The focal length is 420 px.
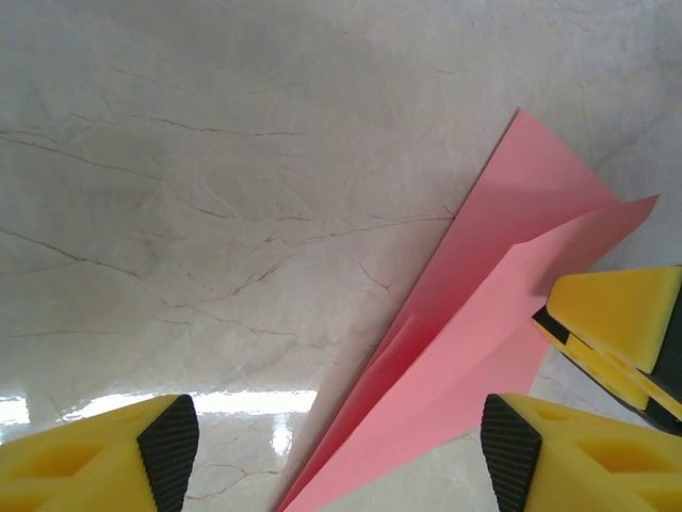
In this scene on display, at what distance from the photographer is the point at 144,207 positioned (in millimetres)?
112

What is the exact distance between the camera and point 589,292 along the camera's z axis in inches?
5.71

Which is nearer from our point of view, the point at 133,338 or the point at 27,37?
the point at 27,37

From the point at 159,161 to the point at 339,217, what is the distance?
0.06 meters

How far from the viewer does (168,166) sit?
0.370 ft

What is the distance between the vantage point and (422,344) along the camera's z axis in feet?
0.55

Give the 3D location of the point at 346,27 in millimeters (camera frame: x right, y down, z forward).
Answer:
(4, -72, 130)

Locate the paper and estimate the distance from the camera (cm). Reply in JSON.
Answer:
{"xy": [502, 277], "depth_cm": 15.3}

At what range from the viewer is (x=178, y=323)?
121mm

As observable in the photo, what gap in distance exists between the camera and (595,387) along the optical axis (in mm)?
237

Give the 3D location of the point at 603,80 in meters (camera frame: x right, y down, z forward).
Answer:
(0.126, -0.083, 0.195)

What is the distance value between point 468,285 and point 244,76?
115mm

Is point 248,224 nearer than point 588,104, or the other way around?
point 248,224

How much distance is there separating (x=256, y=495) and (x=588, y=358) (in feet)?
0.48

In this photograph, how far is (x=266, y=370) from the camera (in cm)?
13.7

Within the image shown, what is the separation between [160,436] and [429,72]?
5.45 inches

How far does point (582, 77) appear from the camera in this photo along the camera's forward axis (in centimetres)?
18.7
